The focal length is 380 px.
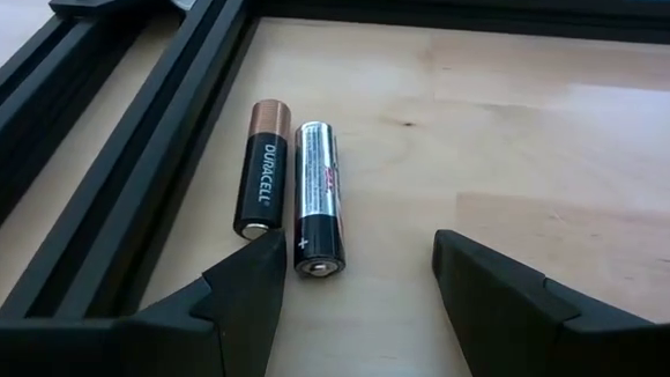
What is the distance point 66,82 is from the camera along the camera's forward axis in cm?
13.5

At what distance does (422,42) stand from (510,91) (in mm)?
45

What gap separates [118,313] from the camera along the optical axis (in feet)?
0.31

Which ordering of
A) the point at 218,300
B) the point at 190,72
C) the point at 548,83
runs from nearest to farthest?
the point at 218,300 < the point at 190,72 < the point at 548,83

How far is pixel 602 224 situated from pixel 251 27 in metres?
0.15

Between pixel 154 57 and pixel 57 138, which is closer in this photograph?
pixel 57 138

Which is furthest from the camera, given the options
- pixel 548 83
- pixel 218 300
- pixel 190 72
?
pixel 548 83

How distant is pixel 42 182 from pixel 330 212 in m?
0.10

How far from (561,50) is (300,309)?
0.16 m

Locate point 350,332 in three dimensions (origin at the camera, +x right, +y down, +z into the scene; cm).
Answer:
(0.4, 3.7, 9.8)

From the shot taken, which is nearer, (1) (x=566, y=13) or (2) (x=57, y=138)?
(2) (x=57, y=138)

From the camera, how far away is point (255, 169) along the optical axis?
0.374 feet

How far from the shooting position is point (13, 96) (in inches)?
4.81

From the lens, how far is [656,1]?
0.524 feet

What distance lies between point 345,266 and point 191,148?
6.4 centimetres

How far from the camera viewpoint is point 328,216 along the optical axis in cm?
10.4

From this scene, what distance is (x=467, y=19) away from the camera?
0.17m

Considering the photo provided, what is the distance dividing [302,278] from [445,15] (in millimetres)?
135

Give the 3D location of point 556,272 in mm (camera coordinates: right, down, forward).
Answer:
(63, 24, 107)

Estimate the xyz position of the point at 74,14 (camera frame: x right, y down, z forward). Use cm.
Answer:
(-10.7, -7.1, 14.9)

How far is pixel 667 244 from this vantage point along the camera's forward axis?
0.11 metres

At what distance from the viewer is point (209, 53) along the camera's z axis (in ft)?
0.44
